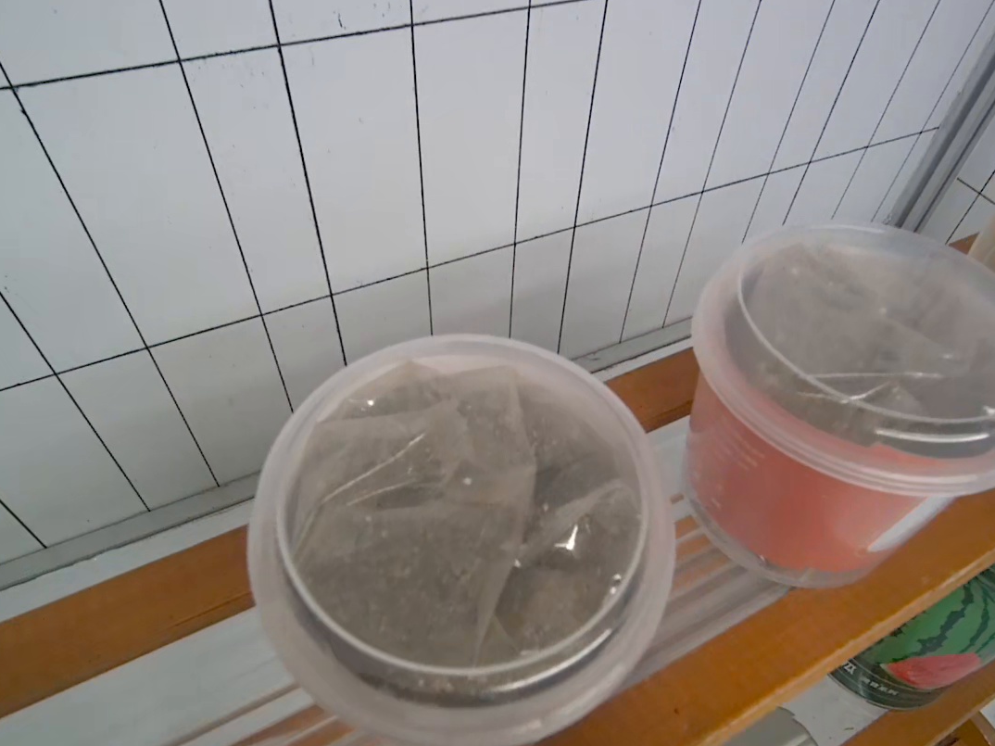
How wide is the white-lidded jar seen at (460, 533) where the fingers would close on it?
That'd be about 8 centimetres.
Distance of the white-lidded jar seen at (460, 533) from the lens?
It's about 11 centimetres away.
